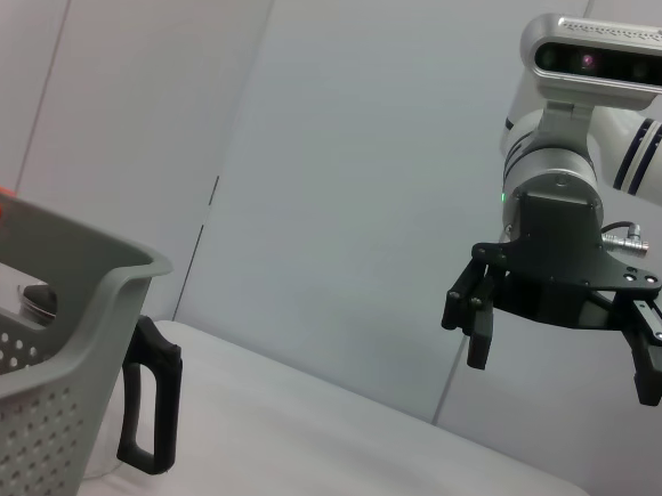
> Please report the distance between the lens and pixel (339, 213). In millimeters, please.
930 millimeters.
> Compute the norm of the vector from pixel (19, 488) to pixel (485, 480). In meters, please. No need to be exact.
0.60 meters.
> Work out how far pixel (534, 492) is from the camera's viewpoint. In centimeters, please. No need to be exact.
79 centimeters.
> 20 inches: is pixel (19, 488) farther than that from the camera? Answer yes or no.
No.
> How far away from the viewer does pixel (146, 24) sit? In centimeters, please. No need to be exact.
70 centimeters.
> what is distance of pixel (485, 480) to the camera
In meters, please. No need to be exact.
0.77 meters.
